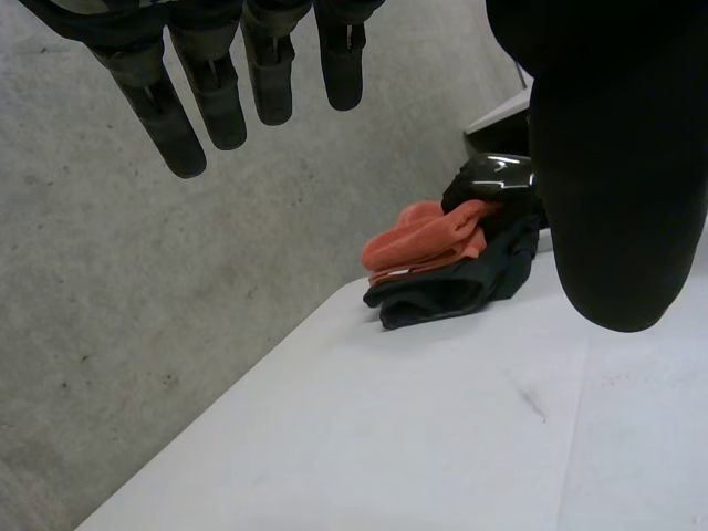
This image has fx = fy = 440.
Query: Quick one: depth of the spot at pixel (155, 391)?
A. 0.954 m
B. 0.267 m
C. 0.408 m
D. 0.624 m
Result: D. 0.624 m
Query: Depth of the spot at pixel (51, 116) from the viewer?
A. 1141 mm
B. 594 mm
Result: B. 594 mm
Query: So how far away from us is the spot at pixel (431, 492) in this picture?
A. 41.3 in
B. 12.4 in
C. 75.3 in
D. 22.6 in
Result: B. 12.4 in
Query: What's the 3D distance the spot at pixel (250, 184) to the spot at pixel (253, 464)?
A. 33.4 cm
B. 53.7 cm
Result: B. 53.7 cm
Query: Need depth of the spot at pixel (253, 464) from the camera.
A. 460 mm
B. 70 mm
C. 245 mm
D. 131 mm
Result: A. 460 mm
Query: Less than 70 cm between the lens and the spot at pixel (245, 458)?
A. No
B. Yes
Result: B. Yes
